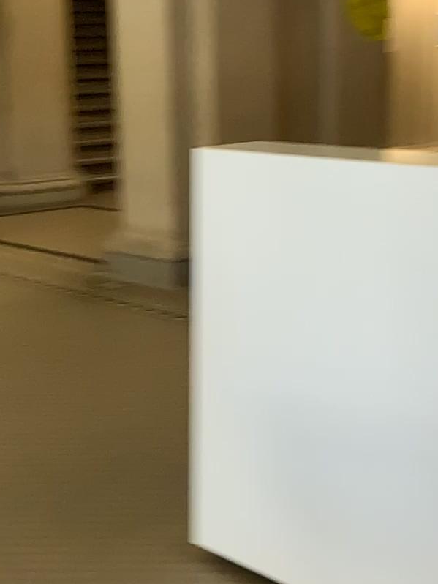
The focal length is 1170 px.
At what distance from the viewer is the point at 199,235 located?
298cm

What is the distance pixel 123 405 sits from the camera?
469cm

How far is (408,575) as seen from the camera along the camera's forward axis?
2.70 m

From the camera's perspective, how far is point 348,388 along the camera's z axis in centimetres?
272

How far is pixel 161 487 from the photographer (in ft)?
12.5

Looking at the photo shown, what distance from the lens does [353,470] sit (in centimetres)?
276

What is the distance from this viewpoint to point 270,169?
109 inches
